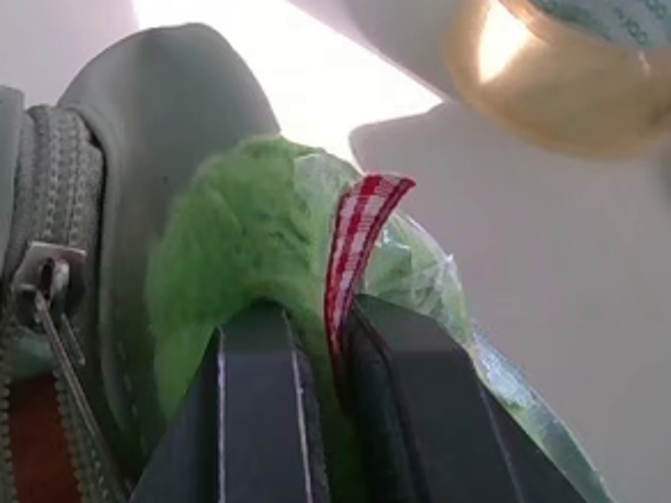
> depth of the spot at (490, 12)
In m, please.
0.354 m
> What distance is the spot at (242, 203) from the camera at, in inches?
3.9 in
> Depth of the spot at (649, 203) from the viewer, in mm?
367 mm
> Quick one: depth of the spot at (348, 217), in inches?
3.7 in
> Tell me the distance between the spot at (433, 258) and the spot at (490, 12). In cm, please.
27.1 cm
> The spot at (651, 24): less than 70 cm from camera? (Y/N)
Y
